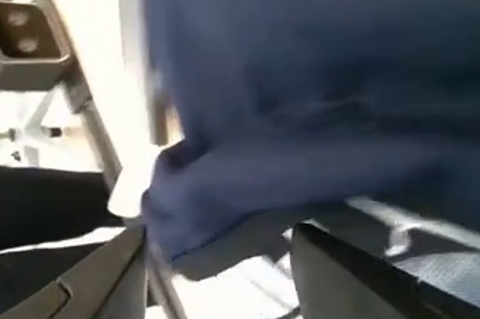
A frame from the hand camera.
Q1. Looking at this frame, how far are the fingertips from the navy cloth seen at 386,41?
A1. 6.1 centimetres

